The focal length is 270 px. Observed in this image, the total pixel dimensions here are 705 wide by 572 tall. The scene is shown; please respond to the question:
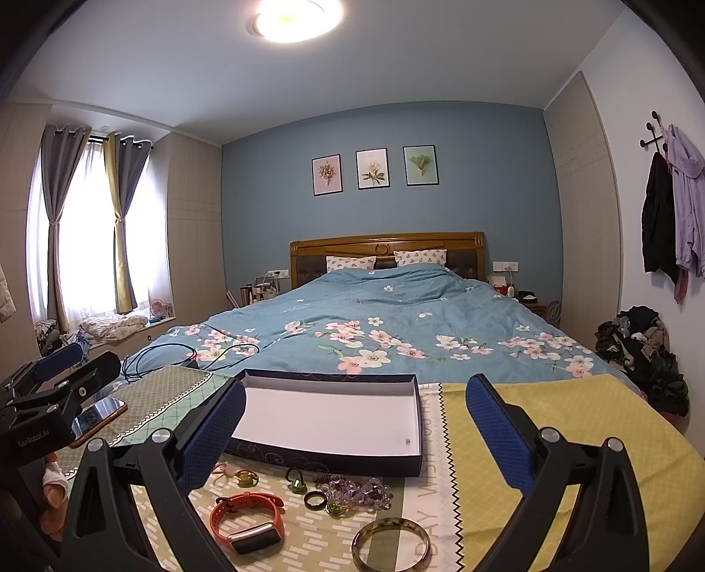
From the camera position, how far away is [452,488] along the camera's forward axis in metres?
0.208

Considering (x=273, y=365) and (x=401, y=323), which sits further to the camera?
(x=401, y=323)

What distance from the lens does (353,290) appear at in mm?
1761

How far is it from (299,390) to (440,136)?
2.567 m

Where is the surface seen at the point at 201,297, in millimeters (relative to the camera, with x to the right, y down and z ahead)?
(-1624, -82, 2560)

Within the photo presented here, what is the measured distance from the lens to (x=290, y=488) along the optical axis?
22.5 centimetres

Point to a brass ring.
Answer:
[246, 477]

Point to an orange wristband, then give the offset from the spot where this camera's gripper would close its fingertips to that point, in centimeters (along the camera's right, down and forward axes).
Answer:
[247, 520], offset (-9.9, 16.2, 4.6)

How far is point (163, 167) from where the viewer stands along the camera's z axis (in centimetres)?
194.2

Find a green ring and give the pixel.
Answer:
(296, 480)

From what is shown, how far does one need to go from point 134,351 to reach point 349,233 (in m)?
2.235

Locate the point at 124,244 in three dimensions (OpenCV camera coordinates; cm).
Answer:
(-217.4, -57.0, 183.2)

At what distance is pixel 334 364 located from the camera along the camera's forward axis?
663 mm

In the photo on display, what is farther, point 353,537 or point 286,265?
point 286,265

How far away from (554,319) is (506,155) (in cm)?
163.4

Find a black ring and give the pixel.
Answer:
(316, 500)

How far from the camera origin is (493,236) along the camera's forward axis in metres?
2.170

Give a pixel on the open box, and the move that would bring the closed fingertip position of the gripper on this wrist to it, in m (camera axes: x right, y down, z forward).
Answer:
(326, 455), offset (-0.029, 0.116, 0.113)

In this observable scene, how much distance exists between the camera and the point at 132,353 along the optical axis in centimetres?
165.8

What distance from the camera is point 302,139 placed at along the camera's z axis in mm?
2419

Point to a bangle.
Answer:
(390,542)

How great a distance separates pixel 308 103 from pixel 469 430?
2.800m

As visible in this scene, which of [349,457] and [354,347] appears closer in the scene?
[349,457]
